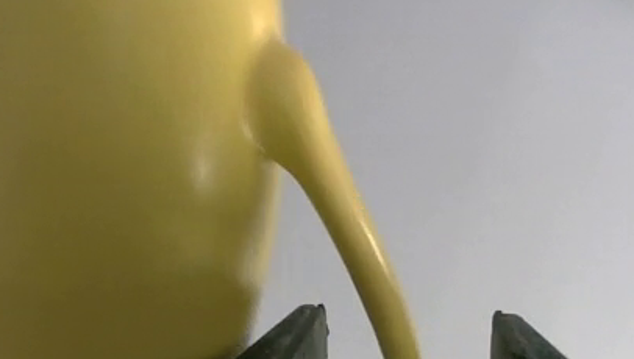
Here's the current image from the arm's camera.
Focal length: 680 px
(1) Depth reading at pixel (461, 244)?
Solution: approximately 28.6 inches
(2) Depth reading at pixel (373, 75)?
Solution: approximately 28.7 inches
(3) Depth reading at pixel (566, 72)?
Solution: approximately 29.1 inches
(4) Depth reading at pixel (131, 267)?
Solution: approximately 4.1 inches
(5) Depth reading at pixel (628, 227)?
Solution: approximately 29.1 inches
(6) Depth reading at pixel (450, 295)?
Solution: approximately 28.5 inches
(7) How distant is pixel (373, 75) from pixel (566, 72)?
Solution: approximately 8.6 inches
